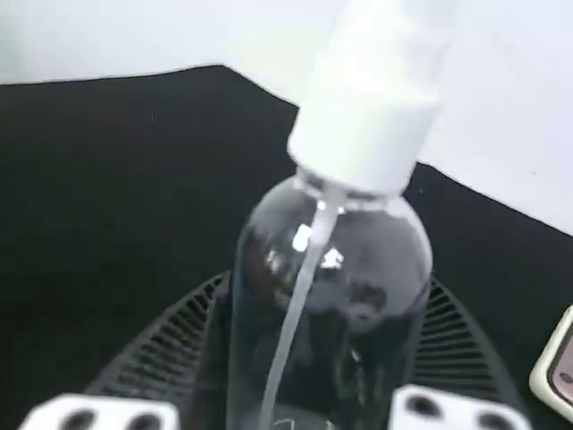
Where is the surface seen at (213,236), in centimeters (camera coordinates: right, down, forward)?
(-3.5, 1.3, 20.8)

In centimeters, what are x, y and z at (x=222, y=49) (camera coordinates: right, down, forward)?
(-6.9, -18.8, 47.7)

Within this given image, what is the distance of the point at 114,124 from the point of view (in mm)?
289

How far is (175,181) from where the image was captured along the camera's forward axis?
0.795 ft

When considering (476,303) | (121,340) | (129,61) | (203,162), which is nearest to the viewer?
(121,340)

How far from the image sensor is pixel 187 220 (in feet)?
0.701

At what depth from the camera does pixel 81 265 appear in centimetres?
17.7

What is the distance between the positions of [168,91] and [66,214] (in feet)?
0.598

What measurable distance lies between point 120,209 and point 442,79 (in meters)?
0.272

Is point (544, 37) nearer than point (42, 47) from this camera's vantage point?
Yes

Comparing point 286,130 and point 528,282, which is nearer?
point 528,282

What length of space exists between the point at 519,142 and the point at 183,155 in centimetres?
25.3

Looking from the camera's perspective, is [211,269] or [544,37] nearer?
[211,269]

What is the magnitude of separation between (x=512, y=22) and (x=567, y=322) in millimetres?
222

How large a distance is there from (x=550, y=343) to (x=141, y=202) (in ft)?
0.681

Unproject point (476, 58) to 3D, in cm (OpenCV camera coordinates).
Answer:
(15.2, -11.8, 31.7)

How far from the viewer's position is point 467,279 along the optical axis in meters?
0.220

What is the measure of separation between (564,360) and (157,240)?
18.6cm

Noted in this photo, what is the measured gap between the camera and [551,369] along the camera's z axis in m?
0.163

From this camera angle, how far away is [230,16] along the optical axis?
1.491 ft

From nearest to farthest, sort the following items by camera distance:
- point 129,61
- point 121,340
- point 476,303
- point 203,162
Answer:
point 121,340 → point 476,303 → point 203,162 → point 129,61

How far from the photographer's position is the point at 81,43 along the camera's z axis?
0.670 metres

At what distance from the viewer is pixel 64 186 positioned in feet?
0.723
